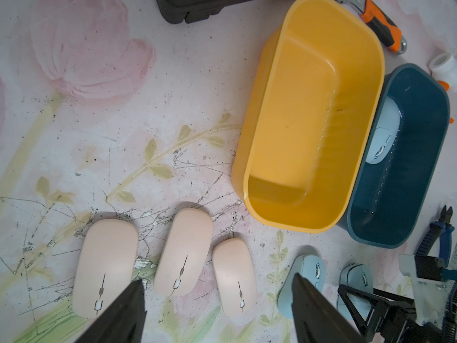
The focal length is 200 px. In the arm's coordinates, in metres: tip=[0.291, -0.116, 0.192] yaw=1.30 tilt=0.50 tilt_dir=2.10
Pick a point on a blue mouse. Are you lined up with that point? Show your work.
Blue mouse: pixel (309, 266)
Spot straight below the gripper: (170, 202)
Gap right in the picture ≈ 0.212 m
Gap up in the picture ≈ -0.111 m
Picture right, in the arm's axes = (cos(yaw), sin(yaw)) = (cos(1.30), sin(1.30)) = (0.267, 0.964)
Picture up, in the arm's axes = (-sin(yaw), cos(yaw)) = (-0.964, 0.267)
Move = gap right * picture right + gap up * picture up = 0.212 * (0.267, 0.964) + (-0.111) * (-0.964, 0.267) = (0.164, 0.175) m
New position = tip + move = (0.291, -0.116) + (0.164, 0.175) = (0.455, 0.059) m
Distance to move = sqrt(0.164^2 + 0.175^2) = 0.240 m
Lined up (within 0.02 m)? 0.240 >= 0.02, so no
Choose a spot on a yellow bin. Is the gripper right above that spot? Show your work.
Yellow bin: pixel (321, 68)
Spot straight below the gripper: (170, 202)
Gap right in the picture ≈ 0.222 m
Gap up in the picture ≈ 0.173 m
Picture right, in the arm's axes = (cos(yaw), sin(yaw)) = (cos(1.30), sin(1.30)) = (0.267, 0.964)
Picture up, in the arm's axes = (-sin(yaw), cos(yaw)) = (-0.964, 0.267)
Move = gap right * picture right + gap up * picture up = 0.222 * (0.267, 0.964) + 0.173 * (-0.964, 0.267) = (-0.107, 0.260) m
New position = tip + move = (0.291, -0.116) + (-0.107, 0.260) = (0.184, 0.144) m
Distance to move = sqrt((-0.107)^2 + 0.260^2) = 0.281 m
Lined up (within 0.02 m)? 0.281 >= 0.02, so no
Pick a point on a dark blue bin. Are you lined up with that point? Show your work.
Dark blue bin: pixel (380, 217)
Spot straight below the gripper: (170, 202)
Gap right in the picture ≈ 0.368 m
Gap up in the picture ≈ -0.054 m
Picture right, in the arm's axes = (cos(yaw), sin(yaw)) = (cos(1.30), sin(1.30)) = (0.267, 0.964)
Picture up, in the arm's axes = (-sin(yaw), cos(yaw)) = (-0.964, 0.267)
Move = gap right * picture right + gap up * picture up = 0.368 * (0.267, 0.964) + (-0.054) * (-0.964, 0.267) = (0.150, 0.340) m
New position = tip + move = (0.291, -0.116) + (0.150, 0.340) = (0.441, 0.224) m
Distance to move = sqrt(0.150^2 + 0.340^2) = 0.372 m
Lined up (within 0.02 m)? 0.372 >= 0.02, so no
